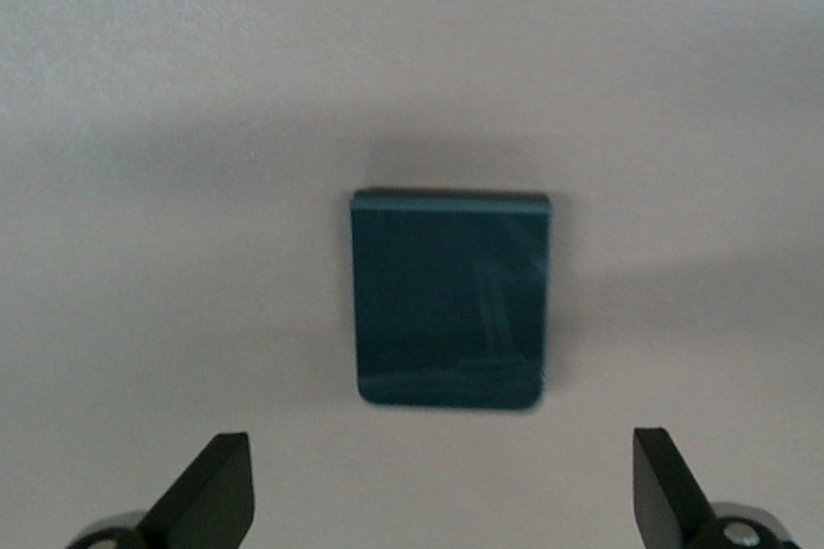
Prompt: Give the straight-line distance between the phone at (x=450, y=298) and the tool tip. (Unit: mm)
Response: 72 millimetres.

